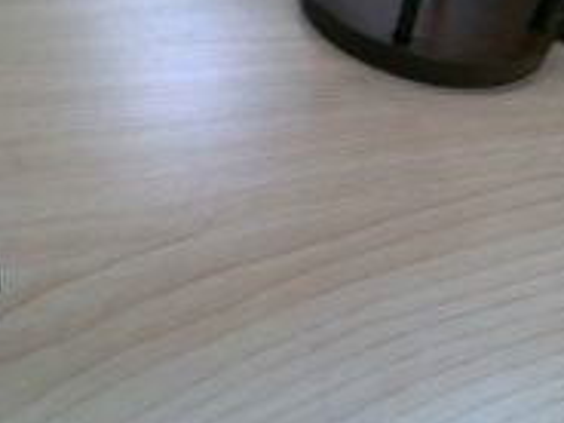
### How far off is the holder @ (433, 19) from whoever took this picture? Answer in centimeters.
around 25.8 centimeters

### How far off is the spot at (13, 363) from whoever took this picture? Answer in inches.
around 5.6 inches

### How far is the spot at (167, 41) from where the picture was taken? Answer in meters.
around 0.239 meters

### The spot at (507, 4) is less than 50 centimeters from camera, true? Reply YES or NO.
YES

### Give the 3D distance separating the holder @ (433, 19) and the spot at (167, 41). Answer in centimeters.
around 10.5 centimeters

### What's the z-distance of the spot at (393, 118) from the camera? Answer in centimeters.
around 22.8 centimeters

